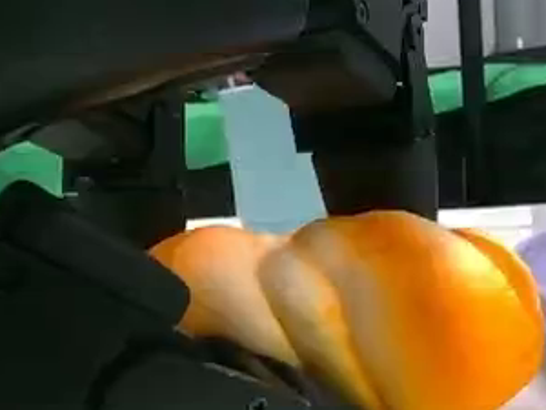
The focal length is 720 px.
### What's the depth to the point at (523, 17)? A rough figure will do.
73 inches

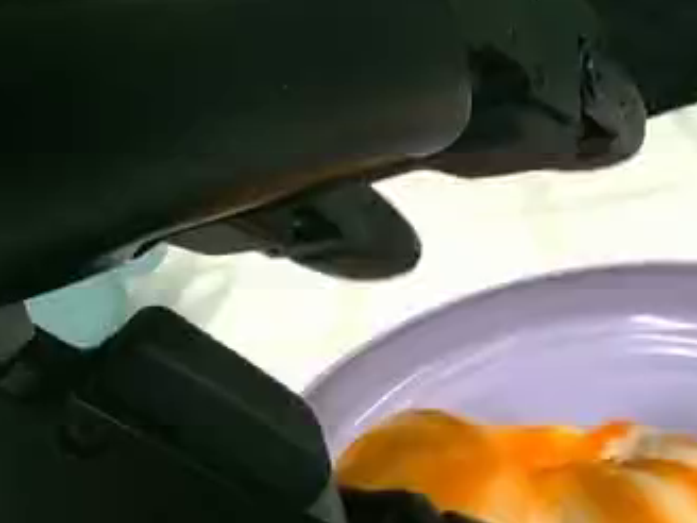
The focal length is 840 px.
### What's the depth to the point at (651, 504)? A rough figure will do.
6 inches

